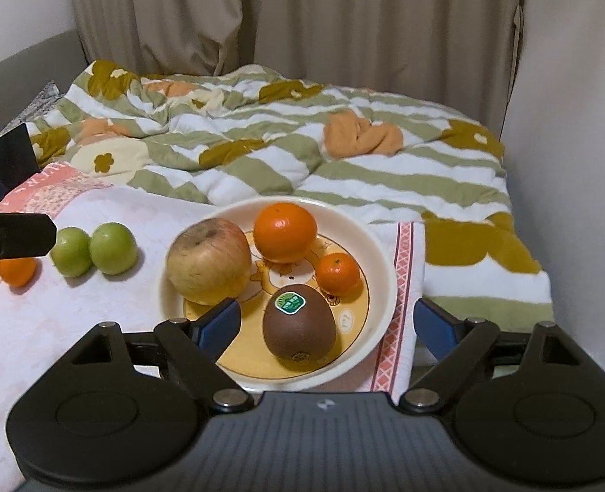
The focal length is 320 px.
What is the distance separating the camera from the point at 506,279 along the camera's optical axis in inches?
15.43

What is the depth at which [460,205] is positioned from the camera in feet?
2.143

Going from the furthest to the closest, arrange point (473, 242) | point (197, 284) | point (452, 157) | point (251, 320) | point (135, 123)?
point (135, 123) > point (452, 157) > point (473, 242) > point (251, 320) > point (197, 284)

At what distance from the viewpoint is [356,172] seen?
2.516 ft

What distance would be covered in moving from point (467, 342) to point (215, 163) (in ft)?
2.578

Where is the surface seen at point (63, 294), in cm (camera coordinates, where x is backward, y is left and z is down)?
(-28.4, 26.3, 5.8)

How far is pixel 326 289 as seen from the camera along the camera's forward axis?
0.899 feet

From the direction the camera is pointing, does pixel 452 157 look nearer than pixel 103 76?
Yes

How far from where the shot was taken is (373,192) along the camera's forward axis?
70.5 centimetres

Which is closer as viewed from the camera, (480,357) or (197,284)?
(480,357)

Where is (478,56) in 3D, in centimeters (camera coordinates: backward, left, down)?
(-100.6, -69.9, -75.5)

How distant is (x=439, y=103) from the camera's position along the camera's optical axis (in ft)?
4.032

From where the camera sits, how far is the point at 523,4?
729 millimetres

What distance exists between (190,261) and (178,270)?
0.046ft

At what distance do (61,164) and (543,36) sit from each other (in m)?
1.321

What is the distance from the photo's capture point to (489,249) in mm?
425

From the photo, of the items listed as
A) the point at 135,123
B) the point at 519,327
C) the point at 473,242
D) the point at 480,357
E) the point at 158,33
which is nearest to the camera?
the point at 480,357

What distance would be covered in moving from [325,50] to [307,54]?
0.090m

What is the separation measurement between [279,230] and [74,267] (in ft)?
0.739

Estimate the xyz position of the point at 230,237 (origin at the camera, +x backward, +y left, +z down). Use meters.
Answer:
(-0.250, 0.056, -0.007)

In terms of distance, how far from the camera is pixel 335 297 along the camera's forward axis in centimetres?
28.2

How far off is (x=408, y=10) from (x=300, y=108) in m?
0.613

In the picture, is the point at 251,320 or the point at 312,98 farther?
the point at 312,98
